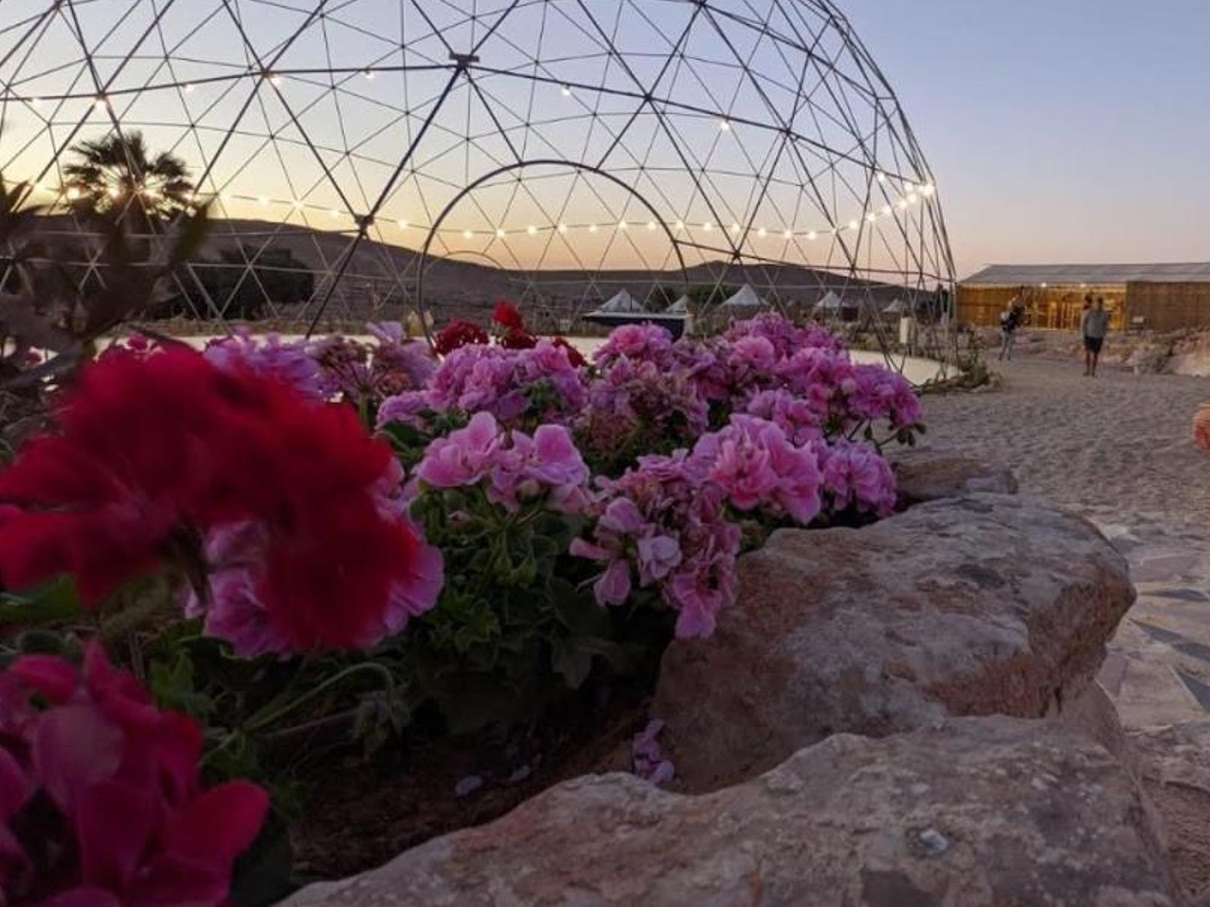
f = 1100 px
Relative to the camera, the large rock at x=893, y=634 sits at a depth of 1.26 meters.
